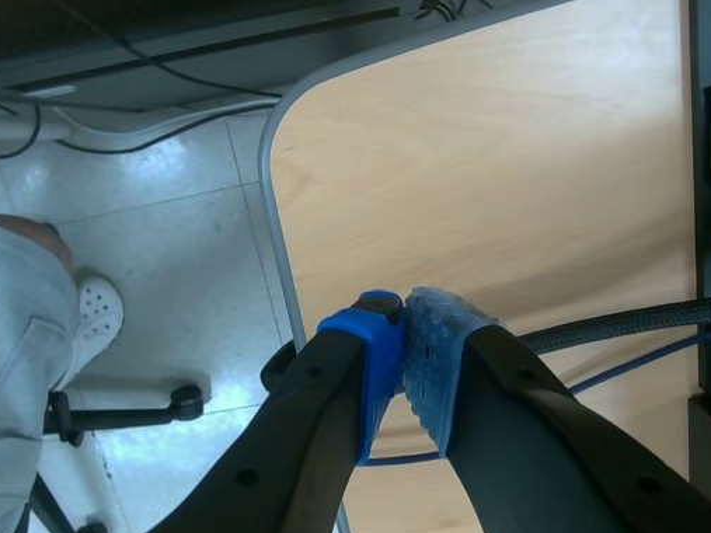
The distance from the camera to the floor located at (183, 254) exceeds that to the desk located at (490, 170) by 81.4 cm.
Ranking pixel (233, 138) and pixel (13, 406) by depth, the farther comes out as pixel (233, 138).
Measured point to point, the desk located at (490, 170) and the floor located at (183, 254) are 92.1 cm apart.
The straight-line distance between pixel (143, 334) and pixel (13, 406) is 56.5 cm.
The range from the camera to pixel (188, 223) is 111.7 cm.
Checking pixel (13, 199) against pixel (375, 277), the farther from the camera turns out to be pixel (13, 199).
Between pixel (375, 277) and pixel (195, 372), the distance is 94.7 cm.
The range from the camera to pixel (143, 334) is 116.9 cm.
